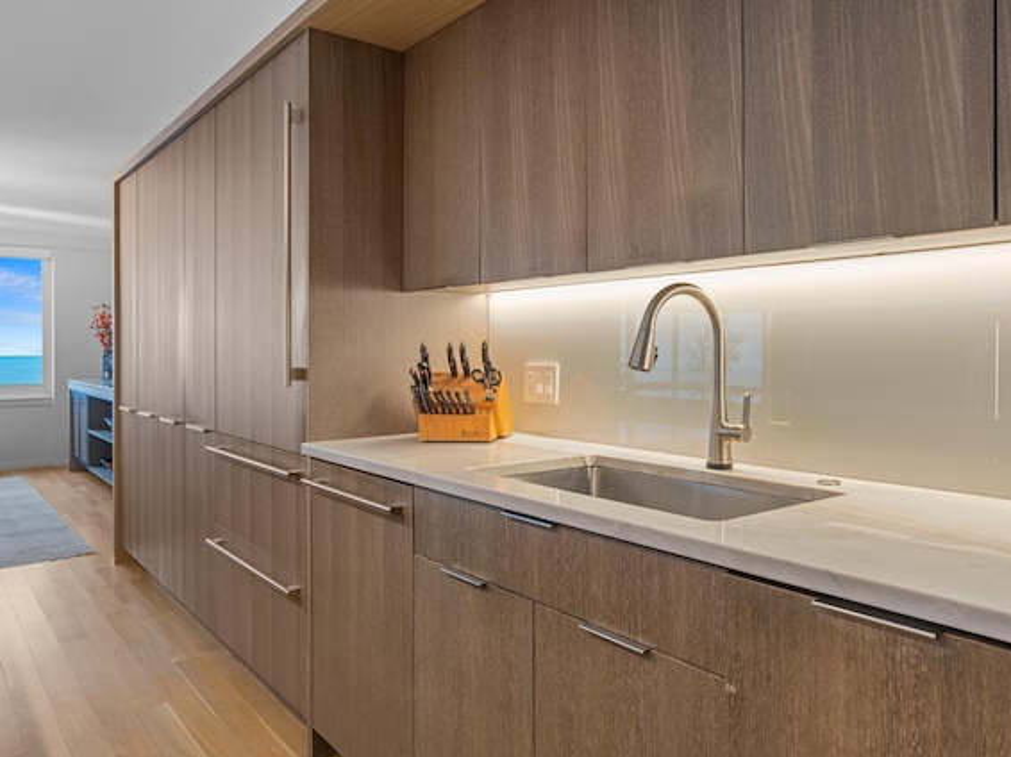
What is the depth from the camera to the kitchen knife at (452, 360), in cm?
231.0
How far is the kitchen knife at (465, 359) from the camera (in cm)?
232.2
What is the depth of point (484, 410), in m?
2.215
